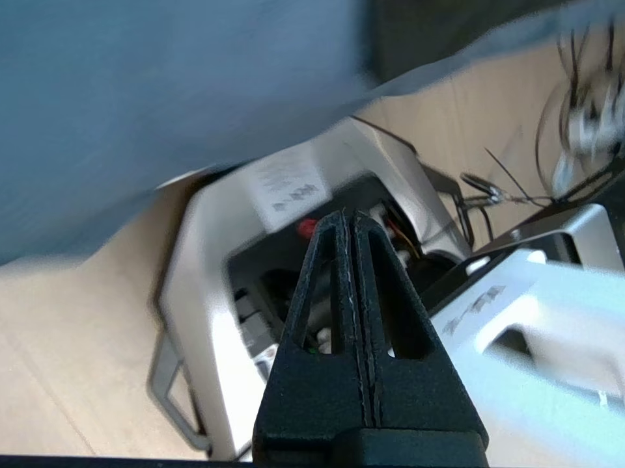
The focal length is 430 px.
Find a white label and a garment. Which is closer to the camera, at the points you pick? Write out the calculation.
White label: pixel (285, 179), depth ≈ 59.8 cm
Garment: pixel (25, 192), depth ≈ 21.1 cm
Depths: 21.1 < 59.8
Closer to the camera: garment
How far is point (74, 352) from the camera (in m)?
0.724
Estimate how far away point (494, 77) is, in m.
1.072
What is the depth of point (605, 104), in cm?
124.8
